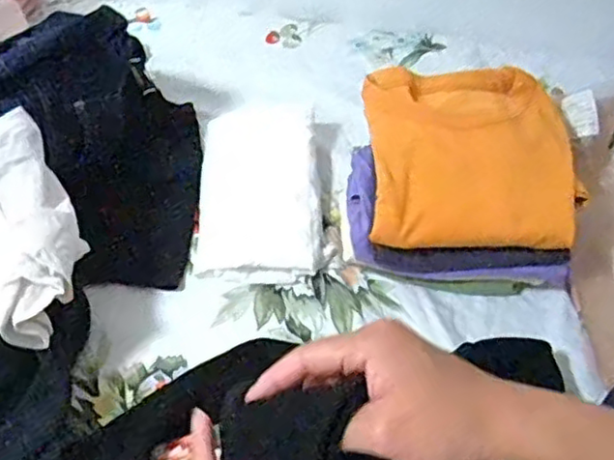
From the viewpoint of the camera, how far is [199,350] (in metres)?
0.70

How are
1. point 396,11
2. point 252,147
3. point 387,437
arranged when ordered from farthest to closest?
point 396,11, point 252,147, point 387,437

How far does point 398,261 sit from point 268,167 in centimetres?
21.7

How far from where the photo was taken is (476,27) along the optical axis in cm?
99.1

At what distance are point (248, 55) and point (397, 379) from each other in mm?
797

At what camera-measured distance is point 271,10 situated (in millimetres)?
1060

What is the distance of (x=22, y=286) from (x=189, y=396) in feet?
0.64

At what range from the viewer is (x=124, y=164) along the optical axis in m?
0.77

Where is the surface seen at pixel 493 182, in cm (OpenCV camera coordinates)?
(19.2, -4.9, 68.2)

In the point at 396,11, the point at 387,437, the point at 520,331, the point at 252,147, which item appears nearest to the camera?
the point at 387,437

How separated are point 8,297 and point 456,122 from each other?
488 mm

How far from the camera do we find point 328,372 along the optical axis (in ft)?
1.13

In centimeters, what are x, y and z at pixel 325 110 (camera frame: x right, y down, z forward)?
(2.7, -17.3, 95.9)

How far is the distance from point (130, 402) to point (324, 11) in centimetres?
67.1

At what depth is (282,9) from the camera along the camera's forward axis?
3.455 ft

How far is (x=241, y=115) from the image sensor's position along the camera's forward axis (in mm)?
899

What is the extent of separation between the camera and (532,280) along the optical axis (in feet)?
2.37

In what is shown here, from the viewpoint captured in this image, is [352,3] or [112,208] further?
[352,3]

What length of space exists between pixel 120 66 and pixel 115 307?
0.925ft

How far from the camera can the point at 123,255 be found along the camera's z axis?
747 millimetres

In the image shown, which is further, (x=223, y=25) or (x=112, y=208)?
(x=223, y=25)

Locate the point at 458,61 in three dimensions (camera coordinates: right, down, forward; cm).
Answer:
(22.5, -25.0, 98.1)

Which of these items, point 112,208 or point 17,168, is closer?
point 17,168
